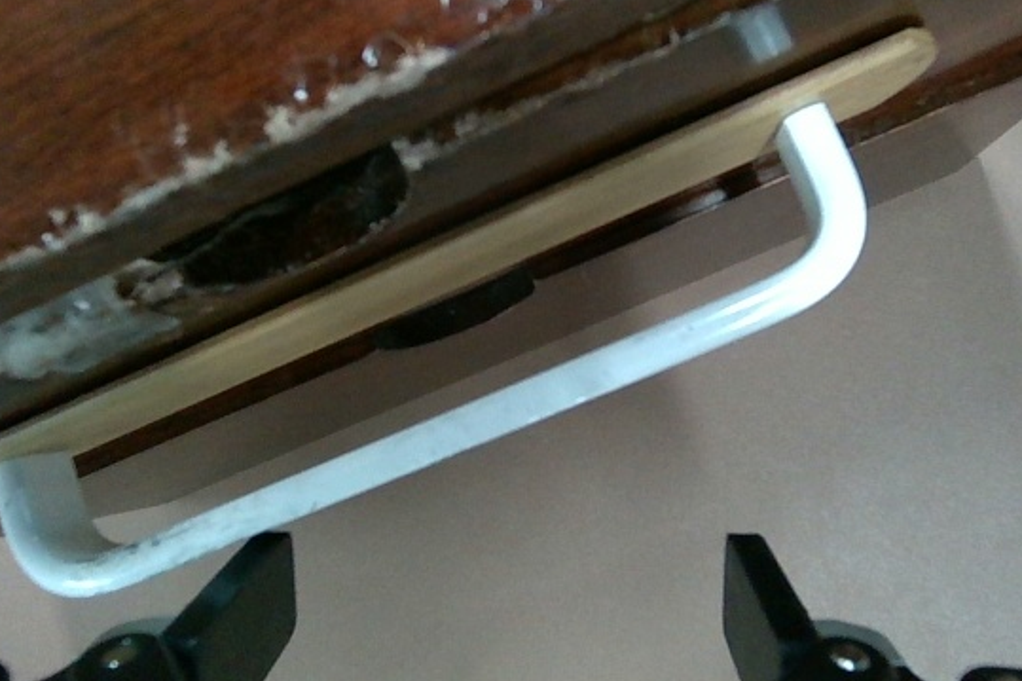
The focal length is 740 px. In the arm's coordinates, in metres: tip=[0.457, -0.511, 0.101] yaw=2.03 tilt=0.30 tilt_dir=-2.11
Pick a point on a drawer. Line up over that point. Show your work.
Drawer: pixel (437, 279)
Spot straight below the gripper: (576, 508)
Error right in the image ≈ -0.003 m
Error up in the image ≈ 0.059 m
Image right, in the arm's axes = (cos(yaw), sin(yaw)) = (cos(2.03), sin(2.03)) = (-0.443, 0.896)
Image up, in the arm's axes = (-sin(yaw), cos(yaw)) = (-0.896, -0.443)
Move = error right × image right + error up × image up = -0.003 × (-0.443, 0.896) + 0.059 × (-0.896, -0.443) = (-0.052, -0.029) m
Target = tip + move = (0.457, -0.511) + (-0.052, -0.029) = (0.405, -0.540) m
Length of the move = √((-0.052)² + (-0.029)²) = 0.060 m
Lined up before the move (within 0.02 m)? 0.060 ≥ 0.02, so no
